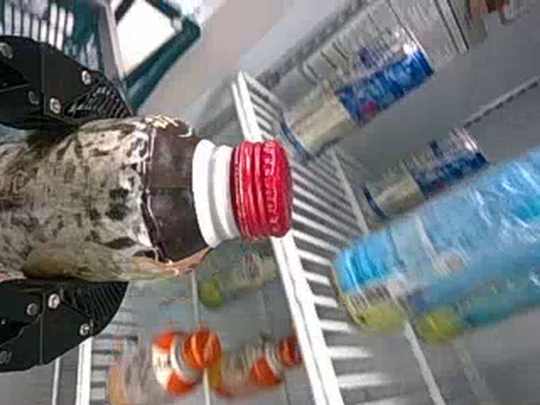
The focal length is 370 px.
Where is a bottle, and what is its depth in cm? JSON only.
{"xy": [103, 203], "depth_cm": 12.6}
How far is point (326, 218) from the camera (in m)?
0.33
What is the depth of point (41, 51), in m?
0.12
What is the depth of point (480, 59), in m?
0.42
